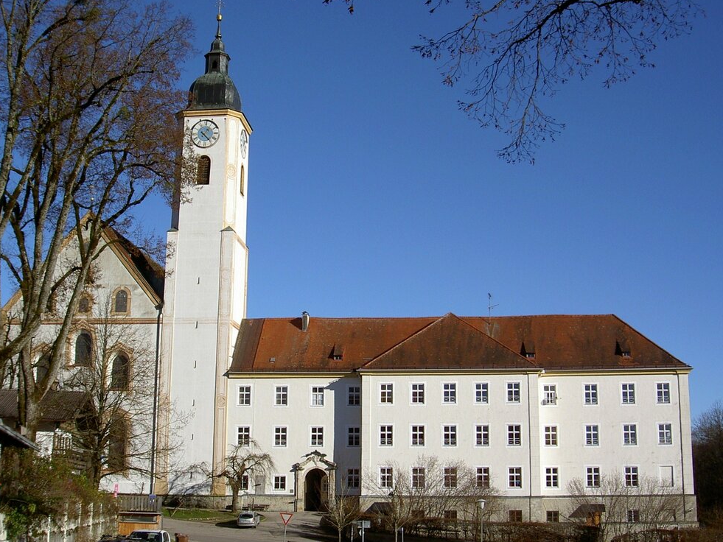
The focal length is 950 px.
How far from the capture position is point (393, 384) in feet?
176

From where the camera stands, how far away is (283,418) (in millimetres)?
55005

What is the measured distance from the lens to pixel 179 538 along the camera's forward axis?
34.2 m

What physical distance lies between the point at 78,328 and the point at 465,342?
22.0m

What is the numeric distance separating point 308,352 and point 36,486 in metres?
36.9

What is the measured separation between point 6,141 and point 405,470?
36.8 metres

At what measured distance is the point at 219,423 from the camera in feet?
178

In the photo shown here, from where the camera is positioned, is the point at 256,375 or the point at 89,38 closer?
the point at 89,38

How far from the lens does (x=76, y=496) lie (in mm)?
24329

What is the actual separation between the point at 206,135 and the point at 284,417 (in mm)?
17997

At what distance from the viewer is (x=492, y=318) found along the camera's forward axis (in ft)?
194

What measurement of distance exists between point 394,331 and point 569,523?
61.8 feet

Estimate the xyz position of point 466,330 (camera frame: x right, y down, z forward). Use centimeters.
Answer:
(608, 345, 5533)

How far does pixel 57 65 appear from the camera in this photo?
20036mm

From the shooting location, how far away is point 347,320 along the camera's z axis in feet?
197

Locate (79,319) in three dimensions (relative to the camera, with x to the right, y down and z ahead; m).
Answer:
(-15.97, 2.73, 53.33)

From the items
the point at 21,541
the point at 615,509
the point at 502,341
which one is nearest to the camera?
the point at 21,541

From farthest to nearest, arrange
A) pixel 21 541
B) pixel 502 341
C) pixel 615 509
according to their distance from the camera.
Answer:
pixel 502 341
pixel 615 509
pixel 21 541

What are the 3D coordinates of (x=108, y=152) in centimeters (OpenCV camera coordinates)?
(-576, -269, 2154)

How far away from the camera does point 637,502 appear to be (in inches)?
1966

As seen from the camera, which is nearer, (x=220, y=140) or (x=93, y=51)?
(x=93, y=51)

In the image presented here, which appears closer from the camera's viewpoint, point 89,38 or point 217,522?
point 89,38

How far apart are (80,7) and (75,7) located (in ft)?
0.34
